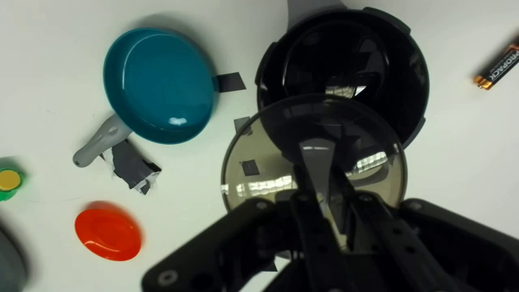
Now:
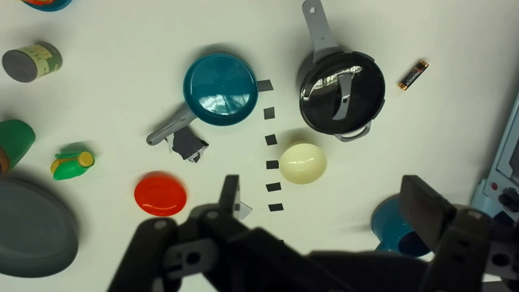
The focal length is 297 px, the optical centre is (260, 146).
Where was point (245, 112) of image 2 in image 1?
[199, 124]
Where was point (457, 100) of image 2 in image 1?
out of view
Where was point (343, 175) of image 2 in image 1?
hidden
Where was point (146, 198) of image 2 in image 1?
[90, 235]
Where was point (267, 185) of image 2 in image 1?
hidden
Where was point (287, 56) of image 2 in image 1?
[262, 32]
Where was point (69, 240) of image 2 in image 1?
[12, 276]
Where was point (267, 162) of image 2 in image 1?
hidden
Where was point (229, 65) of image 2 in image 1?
[171, 49]
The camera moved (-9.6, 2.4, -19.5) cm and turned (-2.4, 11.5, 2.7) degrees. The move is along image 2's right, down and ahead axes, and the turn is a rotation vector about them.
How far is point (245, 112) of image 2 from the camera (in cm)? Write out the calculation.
In image 1: (199, 124)
Lens distortion: small
Corrected for the turn = (199, 124) rotated by (2.4, -11.5, -2.7) degrees = (132, 114)
Disparity in x = 132 - 245 = -113 px
Pixels from centre = 132 - 260 = -128 px
Depth = (focal length * move right - pixels from centre * move ahead) / disparity = (297 * (-9.6) - (-128) * (-19.5)) / (-113) = (-2851.2 - 2496) / (-113) = -5347.2 / (-113) = 47.3 cm
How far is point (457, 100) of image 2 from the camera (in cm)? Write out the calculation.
In image 1: out of view, so can't triangulate
Depth by eye ~ 49.2 cm
